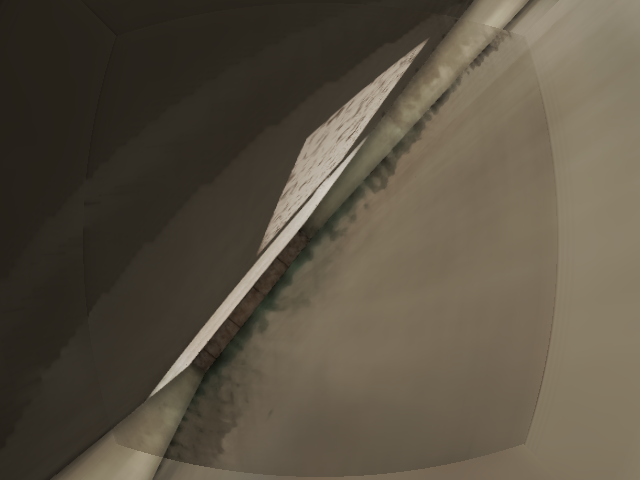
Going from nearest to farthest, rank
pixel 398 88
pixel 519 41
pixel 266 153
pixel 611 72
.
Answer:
pixel 611 72, pixel 266 153, pixel 519 41, pixel 398 88

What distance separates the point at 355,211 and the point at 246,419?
21.53 inches

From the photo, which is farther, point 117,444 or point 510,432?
point 117,444

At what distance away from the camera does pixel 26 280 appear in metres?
0.066

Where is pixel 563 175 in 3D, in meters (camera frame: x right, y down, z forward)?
(0.085, -0.023, 0.080)

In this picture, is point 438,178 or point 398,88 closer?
point 438,178

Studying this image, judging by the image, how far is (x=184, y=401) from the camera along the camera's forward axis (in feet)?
3.173

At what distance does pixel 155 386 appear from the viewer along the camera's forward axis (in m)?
0.680

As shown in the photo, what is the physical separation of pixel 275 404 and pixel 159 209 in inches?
5.68

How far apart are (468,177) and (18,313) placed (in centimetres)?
23.6

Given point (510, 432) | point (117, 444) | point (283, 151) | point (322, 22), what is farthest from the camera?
point (117, 444)

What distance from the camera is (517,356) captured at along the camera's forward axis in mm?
57

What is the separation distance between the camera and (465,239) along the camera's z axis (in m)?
0.123

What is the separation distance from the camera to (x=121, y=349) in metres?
0.213

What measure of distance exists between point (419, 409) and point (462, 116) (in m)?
0.352

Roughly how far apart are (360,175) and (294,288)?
40.77 inches

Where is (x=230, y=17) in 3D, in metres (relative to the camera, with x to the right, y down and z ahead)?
(-0.029, -0.072, 0.076)

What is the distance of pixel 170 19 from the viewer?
5.8 cm

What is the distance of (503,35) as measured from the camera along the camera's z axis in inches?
19.78

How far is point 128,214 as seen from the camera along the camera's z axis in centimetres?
11.0

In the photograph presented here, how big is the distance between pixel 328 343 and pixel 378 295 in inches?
1.87

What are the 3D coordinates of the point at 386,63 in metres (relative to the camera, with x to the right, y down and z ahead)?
(0.091, -0.241, 0.357)

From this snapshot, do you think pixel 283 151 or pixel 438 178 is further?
pixel 283 151
